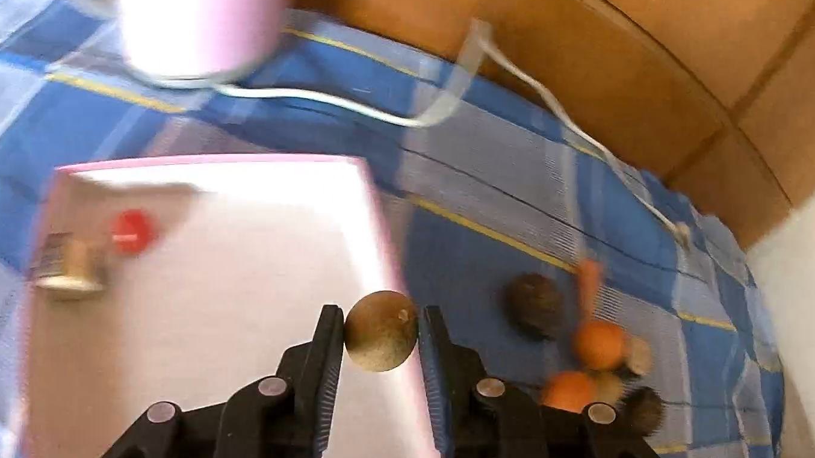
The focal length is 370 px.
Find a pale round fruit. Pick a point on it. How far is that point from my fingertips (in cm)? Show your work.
Where the fingertips would meet: pixel (377, 314), depth ≈ 13.1 cm
Pale round fruit: pixel (383, 319), depth ≈ 11.3 cm
Ahead = object depth − fingertip depth = 11.3 − 13.1 = -1.8 cm
Right of the fingertips ≈ 0.2 cm
Down from the fingertips ≈ -0.3 cm
Straight-line distance = √(ahead² + right² + down²) = √((-1.8)² + 0.2² + (-0.3)²) = 1.8 cm
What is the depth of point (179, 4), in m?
0.191
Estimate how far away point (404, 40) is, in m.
0.387
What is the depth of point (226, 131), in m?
0.236
